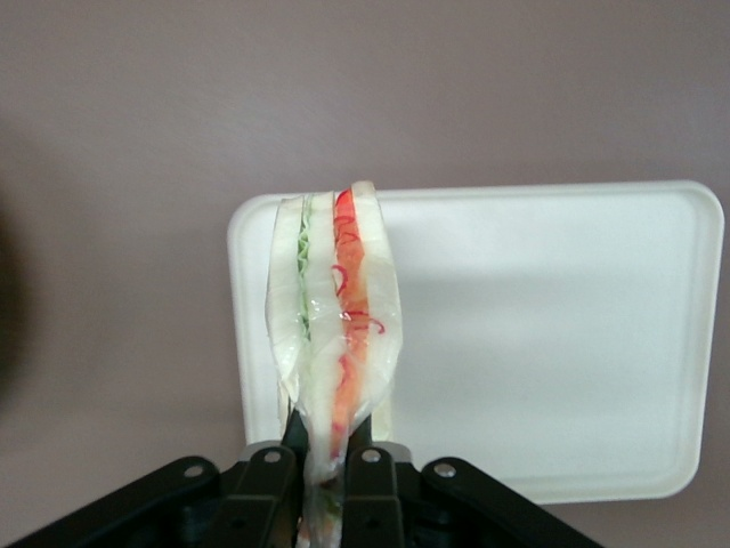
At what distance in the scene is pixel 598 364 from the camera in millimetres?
366

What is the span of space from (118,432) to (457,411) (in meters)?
0.285

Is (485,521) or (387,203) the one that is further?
(387,203)

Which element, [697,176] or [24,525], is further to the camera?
[24,525]

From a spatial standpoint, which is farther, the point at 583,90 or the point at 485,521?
the point at 583,90

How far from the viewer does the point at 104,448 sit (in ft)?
1.216

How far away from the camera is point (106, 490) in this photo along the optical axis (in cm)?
37.7

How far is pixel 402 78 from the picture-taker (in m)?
0.327

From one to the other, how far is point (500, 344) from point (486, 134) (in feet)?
0.545

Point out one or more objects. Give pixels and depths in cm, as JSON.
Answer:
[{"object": "sandwich", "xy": [332, 331], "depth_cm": 14.3}, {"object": "tray", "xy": [548, 344], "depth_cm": 36.2}]

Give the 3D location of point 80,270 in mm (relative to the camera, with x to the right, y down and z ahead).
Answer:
(-226, -8, 345)

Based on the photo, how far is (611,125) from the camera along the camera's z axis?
336 mm

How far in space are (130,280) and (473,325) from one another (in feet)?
0.904

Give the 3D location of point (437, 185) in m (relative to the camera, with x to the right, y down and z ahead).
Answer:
(0.053, -0.073, 0.341)

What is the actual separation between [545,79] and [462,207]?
112 mm

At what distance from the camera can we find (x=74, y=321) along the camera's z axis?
0.351 metres

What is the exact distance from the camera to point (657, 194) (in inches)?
13.54

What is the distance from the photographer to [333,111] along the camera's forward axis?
33.0 centimetres
